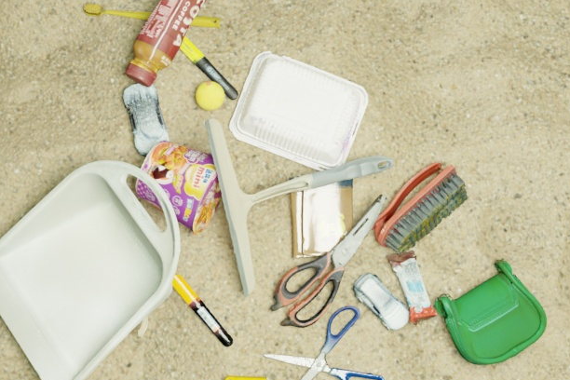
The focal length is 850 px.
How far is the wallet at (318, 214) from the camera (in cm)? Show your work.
Edge pixels: (322, 186), (322, 254)
Actual span across the view ≈ 9.5 cm
Apparent span = 254 - 186 = 68 px
Depth = focal length × actual span / apparent span = 850 × 9.5 / 68 = 118.8 cm
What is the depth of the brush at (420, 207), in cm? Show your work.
Edge pixels: (377, 242), (456, 171)
Actual span across the view ≈ 14.8 cm
Apparent span = √((456 - 377)² + (242 - 171)²) = 106 px
Depth = focal length × actual span / apparent span = 850 × 14.8 / 106 = 118.7 cm
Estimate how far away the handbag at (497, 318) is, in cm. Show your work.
Edge pixels: (454, 344), (533, 295)
Actual span across the view ≈ 12.9 cm
Apparent span = √((533 - 454)² + (344 - 295)²) = 93 px
Depth = focal length × actual span / apparent span = 850 × 12.9 / 93 = 117.9 cm
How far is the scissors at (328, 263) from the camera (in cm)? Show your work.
Edge pixels: (381, 196), (281, 324)
Actual span across the view ≈ 22.1 cm
Apparent span = √((381 - 281)² + (324 - 196)²) = 162 px
Depth = focal length × actual span / apparent span = 850 × 22.1 / 162 = 116.0 cm
